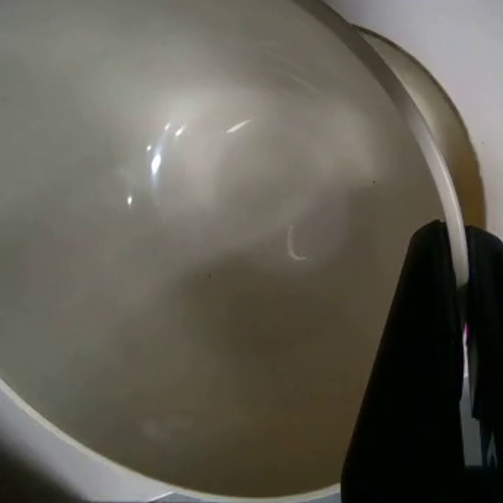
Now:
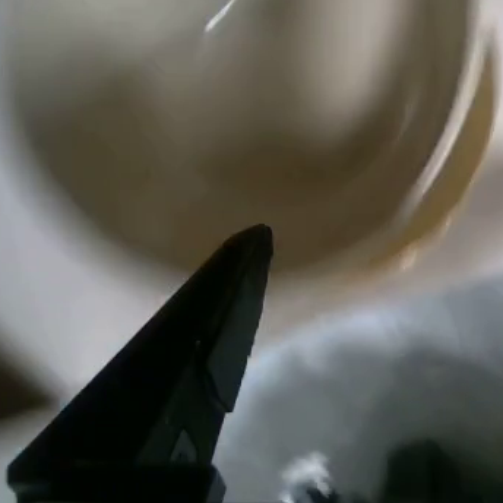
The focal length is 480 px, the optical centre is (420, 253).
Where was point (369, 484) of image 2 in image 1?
out of view
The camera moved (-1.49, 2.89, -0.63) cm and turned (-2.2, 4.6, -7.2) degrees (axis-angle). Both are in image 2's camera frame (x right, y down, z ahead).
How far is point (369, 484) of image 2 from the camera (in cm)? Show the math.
Same point in image 1: out of view, so can't triangulate
Depth ~ 63.9 cm
